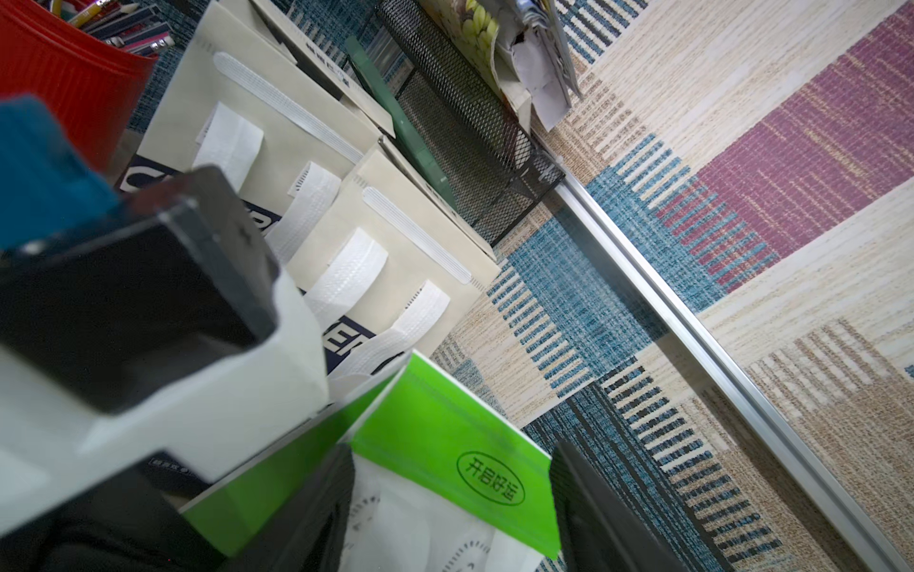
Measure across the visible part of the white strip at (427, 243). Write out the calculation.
Real span ≈ 9.4 cm
Edges: (363, 189), (470, 280)
Span in the image = √((470 − 363)² + (280 − 189)²) = 140 px
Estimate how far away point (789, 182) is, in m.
0.366
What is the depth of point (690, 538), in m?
0.414
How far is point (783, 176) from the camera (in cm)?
36.8
